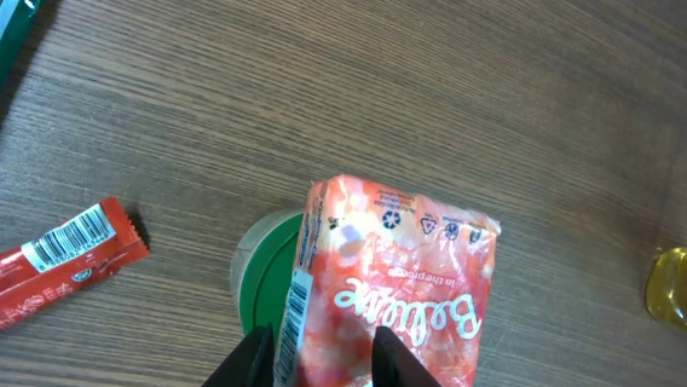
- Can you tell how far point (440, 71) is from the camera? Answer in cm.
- 24.0 centimetres
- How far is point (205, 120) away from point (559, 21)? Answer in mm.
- 243 millimetres
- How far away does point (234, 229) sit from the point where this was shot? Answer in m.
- 0.195 metres
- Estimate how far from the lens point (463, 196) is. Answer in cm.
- 24.2 centimetres
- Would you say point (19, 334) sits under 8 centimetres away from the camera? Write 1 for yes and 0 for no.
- 0
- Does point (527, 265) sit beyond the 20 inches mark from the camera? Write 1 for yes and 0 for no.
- 0
